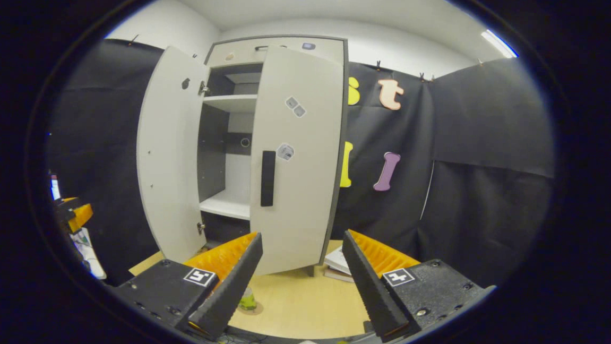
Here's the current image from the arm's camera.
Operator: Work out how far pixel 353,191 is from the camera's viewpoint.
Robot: around 105.0cm
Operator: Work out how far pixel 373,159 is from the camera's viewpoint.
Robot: around 101.1cm
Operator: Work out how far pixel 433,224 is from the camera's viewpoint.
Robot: around 87.4cm
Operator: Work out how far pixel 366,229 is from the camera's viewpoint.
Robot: around 110.5cm
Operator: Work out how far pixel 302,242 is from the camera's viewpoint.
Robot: around 53.9cm
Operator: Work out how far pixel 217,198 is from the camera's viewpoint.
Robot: around 67.2cm
